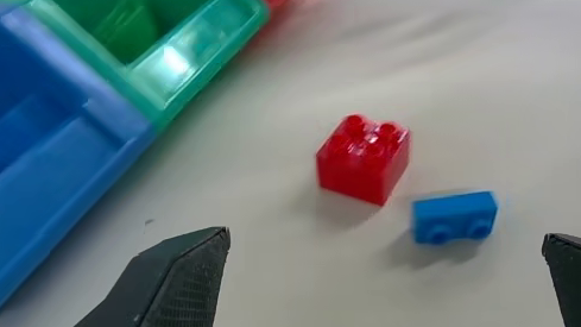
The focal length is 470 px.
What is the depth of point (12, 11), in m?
0.17
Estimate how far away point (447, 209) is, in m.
0.18
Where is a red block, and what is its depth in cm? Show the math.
Pixel: (362, 158)
Endpoints: (323, 144), (404, 169)
Span in the image = √((404 − 323)² + (169 − 144)²) = 85 px
Real span ≈ 3.8 cm
Distance = focal length × real span / span in the image = 470 × 3.8 / 85 = 21.0 cm
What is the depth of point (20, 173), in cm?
15.8
